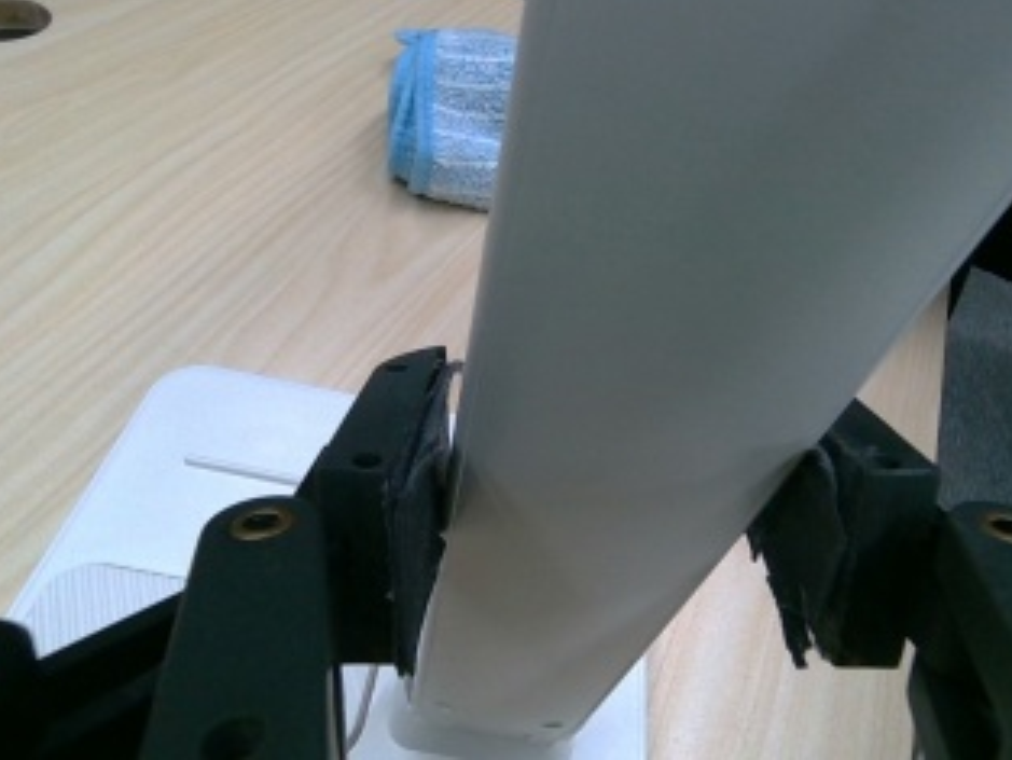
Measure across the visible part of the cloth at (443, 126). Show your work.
Actual size ~ 8.1 cm
Edges: (432, 199), (459, 29)
Size in the image = sqrt((459 - 432)**2 + (199 - 29)**2) = 172 px
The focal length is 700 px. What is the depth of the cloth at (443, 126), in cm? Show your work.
Distance from the camera = focal length * actual size / size in the image = 700 * 8.1 / 172 = 33.0 cm
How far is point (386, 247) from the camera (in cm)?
31.1
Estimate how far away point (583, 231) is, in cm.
6.2
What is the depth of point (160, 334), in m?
0.261
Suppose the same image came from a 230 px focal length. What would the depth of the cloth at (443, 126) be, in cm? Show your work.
Distance from the camera = focal length * actual size / size in the image = 230 * 8.1 / 172 = 10.8 cm
